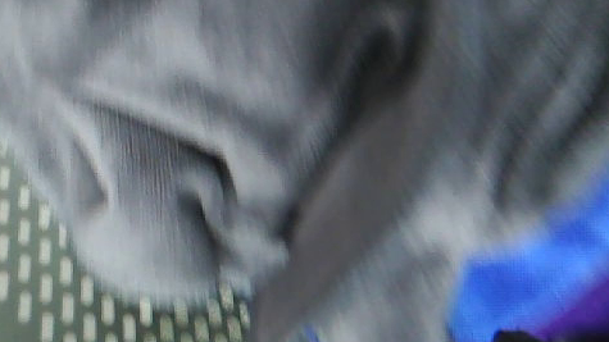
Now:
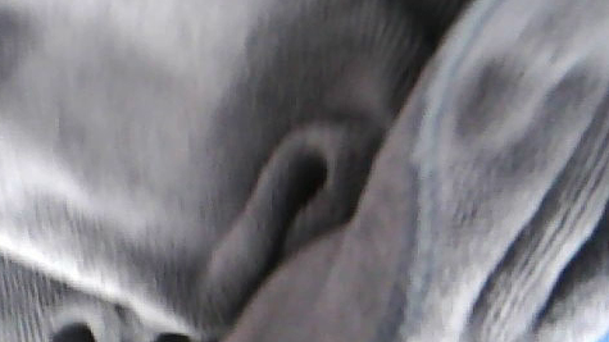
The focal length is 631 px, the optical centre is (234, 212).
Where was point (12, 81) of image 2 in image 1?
out of view
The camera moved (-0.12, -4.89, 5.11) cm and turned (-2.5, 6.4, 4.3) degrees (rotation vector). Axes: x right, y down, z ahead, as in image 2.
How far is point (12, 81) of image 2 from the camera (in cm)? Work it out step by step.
In image 1: out of view, so can't triangulate
Depth by eye ≈ 14.0 cm
